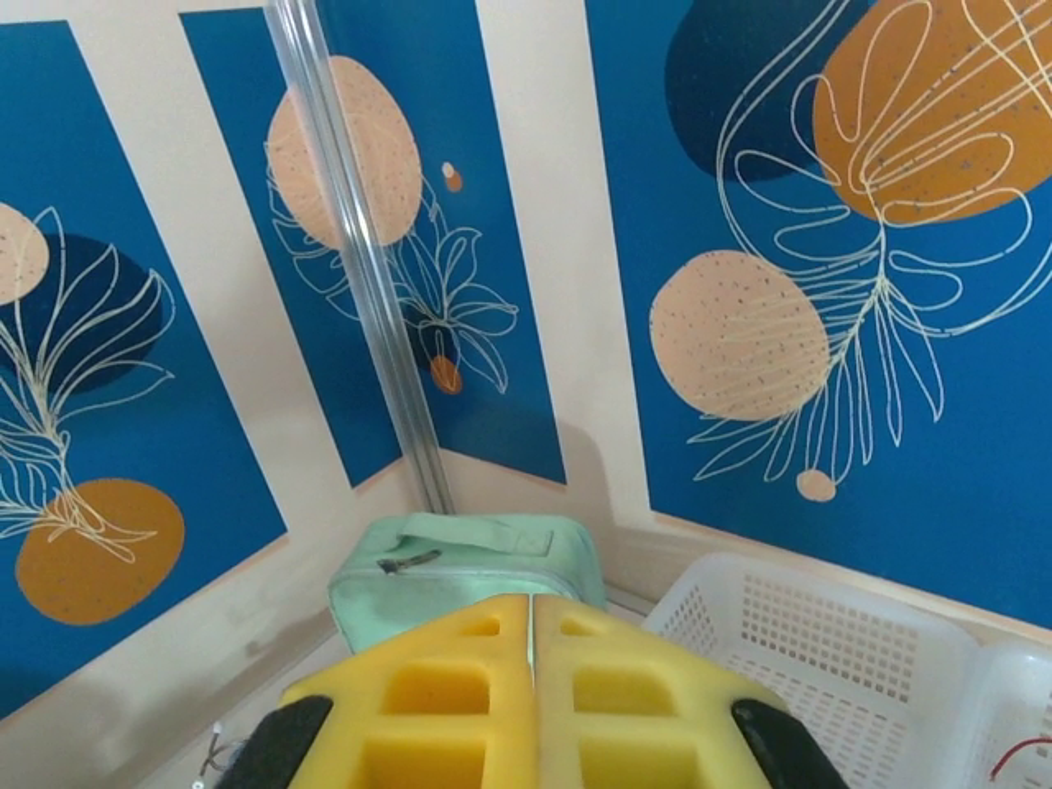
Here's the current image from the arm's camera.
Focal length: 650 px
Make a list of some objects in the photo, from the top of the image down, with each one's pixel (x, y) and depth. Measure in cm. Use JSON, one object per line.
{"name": "mint green pouch", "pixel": [405, 572], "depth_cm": 58.6}
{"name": "white plastic basket", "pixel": [878, 682], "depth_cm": 61.7}
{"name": "white plastic basket", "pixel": [1008, 702], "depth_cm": 52.5}

